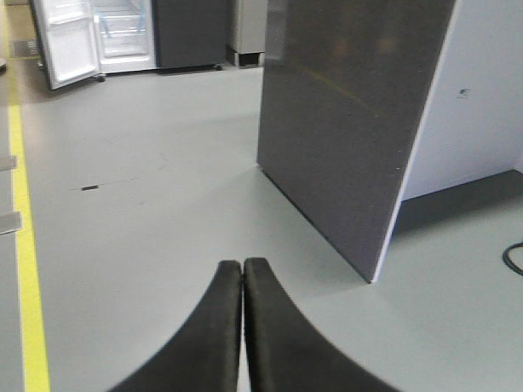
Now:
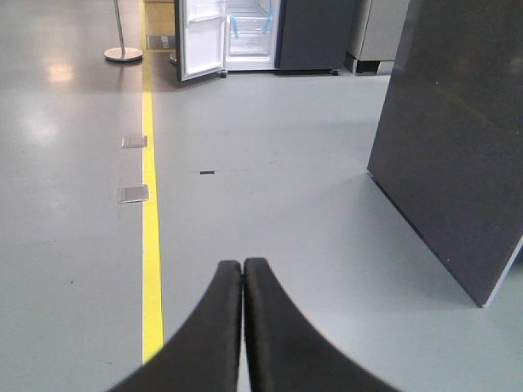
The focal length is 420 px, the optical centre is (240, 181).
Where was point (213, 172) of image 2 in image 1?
[96, 186]
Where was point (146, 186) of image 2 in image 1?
[18, 213]
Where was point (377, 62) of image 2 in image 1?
[257, 54]
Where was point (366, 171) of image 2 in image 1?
[256, 165]
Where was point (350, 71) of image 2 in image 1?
[233, 64]
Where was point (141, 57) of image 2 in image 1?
[5, 66]
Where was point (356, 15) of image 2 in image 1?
[231, 9]
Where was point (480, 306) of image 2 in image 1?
[369, 282]
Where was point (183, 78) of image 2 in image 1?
[54, 86]
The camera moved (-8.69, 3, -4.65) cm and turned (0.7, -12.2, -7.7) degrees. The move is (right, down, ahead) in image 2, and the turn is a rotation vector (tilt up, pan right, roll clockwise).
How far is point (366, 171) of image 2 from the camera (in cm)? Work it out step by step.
In image 1: (256, 165)
Lens distortion: small
Without the rotation = (256, 165) rotated by (-0.7, 12.2, 7.7) degrees = (349, 178)
Parallax in x = 349 − 366 = -17 px
Pixels from centre = 349 − 240 = 109 px
Depth = (focal length × move right − pixels from centre × move ahead) / parallax = (420 × (-8.69) − 109 × (-4.65)) / (-17) = (-3649.8 − (-506.85)) / (-17) = -3142.95 / (-17) = 184.9 cm
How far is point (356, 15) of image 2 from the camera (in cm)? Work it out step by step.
In image 1: (231, 9)
Lens distortion: small
Without the rotation = (231, 9) rotated by (-0.7, 12.2, 7.7) degrees = (345, 17)
Parallax in x = 345 − 356 = -11 px
Pixels from centre = 345 − 240 = 105 px
Depth = (focal length × move right − pixels from centre × move ahead) / parallax = (420 × (-8.69) − 105 × (-4.65)) / (-11) = (-3649.8 − (-488.25)) / (-11) = -3161.55 / (-11) = 287.4 cm
